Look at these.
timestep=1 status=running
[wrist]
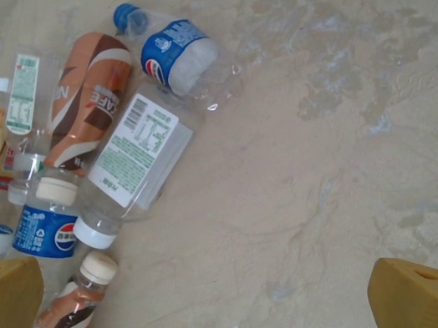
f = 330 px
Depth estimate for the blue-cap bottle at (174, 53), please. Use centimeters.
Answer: Estimated at 28.3 centimetres.
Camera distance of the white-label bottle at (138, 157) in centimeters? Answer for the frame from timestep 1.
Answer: 29.0 centimetres from the camera.
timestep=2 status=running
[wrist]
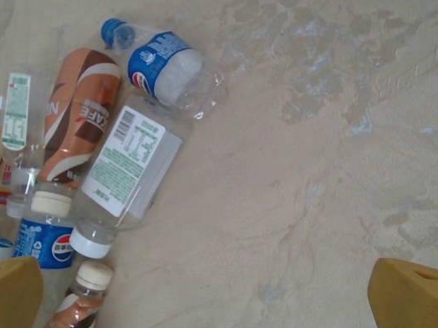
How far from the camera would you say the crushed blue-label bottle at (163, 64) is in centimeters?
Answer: 29.0 centimetres or so.
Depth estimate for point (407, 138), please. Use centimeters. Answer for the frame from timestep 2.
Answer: Approximately 26.7 centimetres.
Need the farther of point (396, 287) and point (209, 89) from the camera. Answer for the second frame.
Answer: It's point (209, 89).
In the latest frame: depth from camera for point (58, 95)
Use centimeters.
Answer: Looks like 29.9 centimetres.
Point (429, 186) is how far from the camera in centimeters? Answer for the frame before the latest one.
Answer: The depth is 26.0 centimetres.
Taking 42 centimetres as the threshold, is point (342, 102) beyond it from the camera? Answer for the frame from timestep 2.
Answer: Nope.
